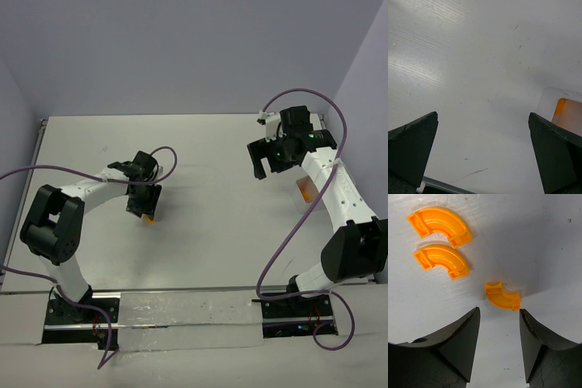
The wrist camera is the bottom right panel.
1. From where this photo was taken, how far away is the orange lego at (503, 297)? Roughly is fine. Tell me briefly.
Somewhere near 16 centimetres.
